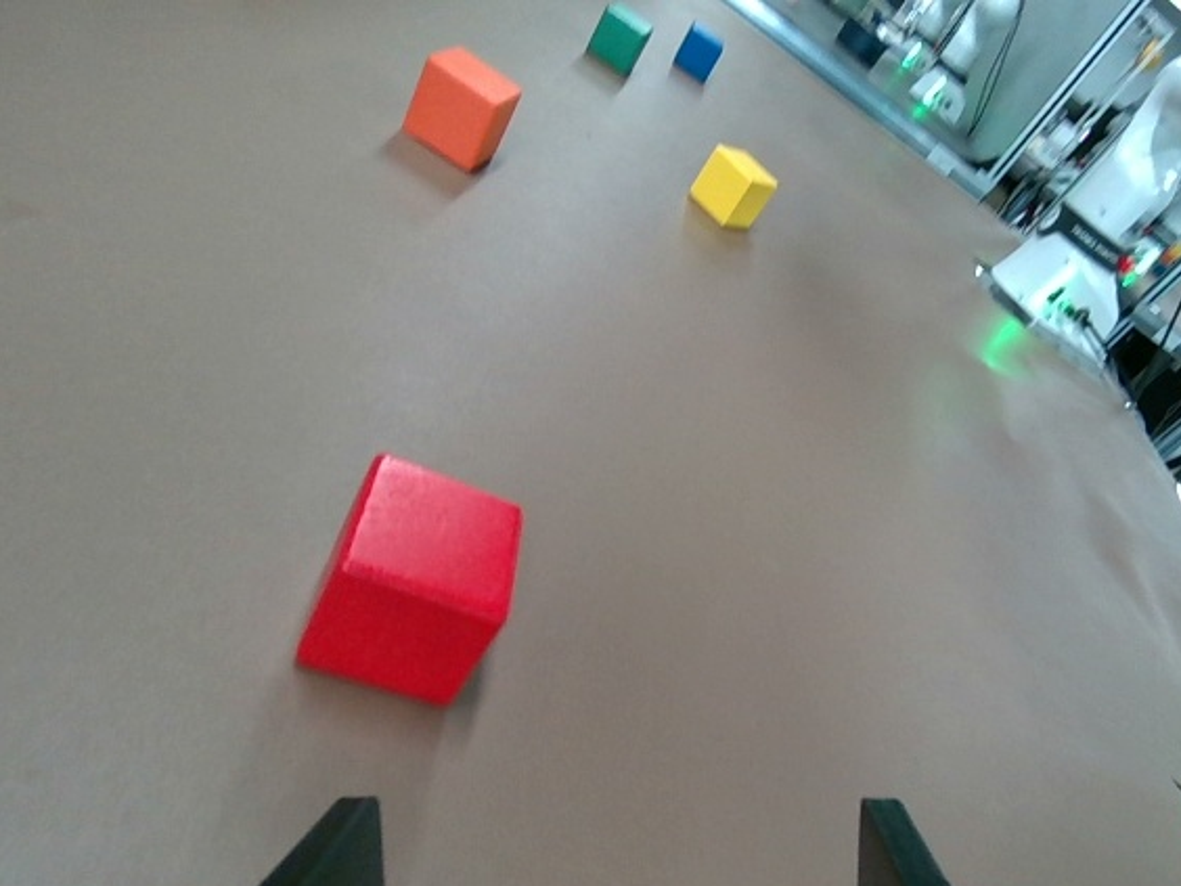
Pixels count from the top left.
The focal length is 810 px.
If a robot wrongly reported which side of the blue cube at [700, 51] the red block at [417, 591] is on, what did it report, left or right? Right.
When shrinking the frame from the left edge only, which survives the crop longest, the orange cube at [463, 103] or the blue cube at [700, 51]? The blue cube.
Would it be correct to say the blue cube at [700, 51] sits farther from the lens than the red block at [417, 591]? Yes.
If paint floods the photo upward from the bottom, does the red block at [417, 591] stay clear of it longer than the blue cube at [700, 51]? No.
